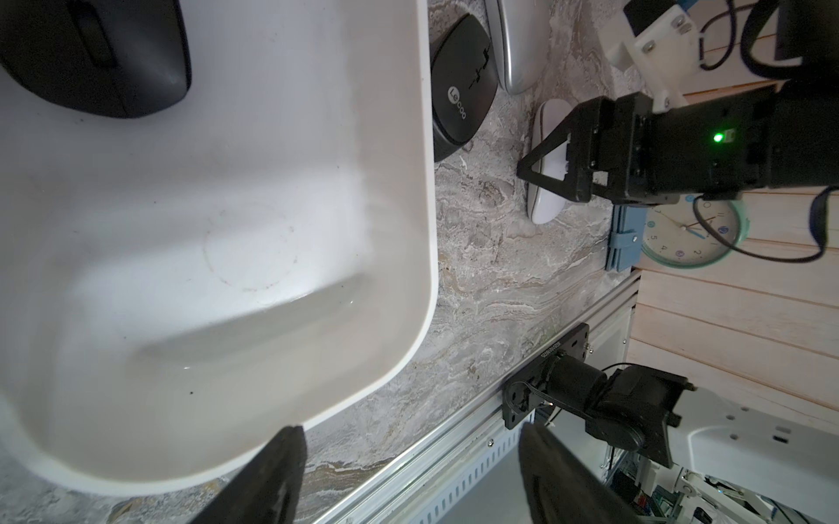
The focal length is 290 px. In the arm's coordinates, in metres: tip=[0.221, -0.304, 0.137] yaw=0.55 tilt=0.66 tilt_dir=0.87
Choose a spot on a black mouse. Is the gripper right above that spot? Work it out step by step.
Black mouse: pixel (97, 55)
Going straight down, the gripper lands at: (301, 311)
Error right in the image ≈ -0.065 m
Error up in the image ≈ 0.115 m
Image right, in the arm's axes = (cos(yaw), sin(yaw)) = (cos(0.55), sin(0.55)) = (0.853, 0.523)
Image up, in the arm's axes = (-sin(yaw), cos(yaw)) = (-0.523, 0.853)
Move = error right × image right + error up × image up = -0.065 × (0.853, 0.523) + 0.115 × (-0.523, 0.853) = (-0.116, 0.064) m
Goal = tip + move = (0.221, -0.304) + (-0.116, 0.064) = (0.105, -0.240) m
Distance to move = √((-0.116)² + 0.064²) = 0.132 m
Lined up (within 0.02 m)? 0.132 ≥ 0.02, so no
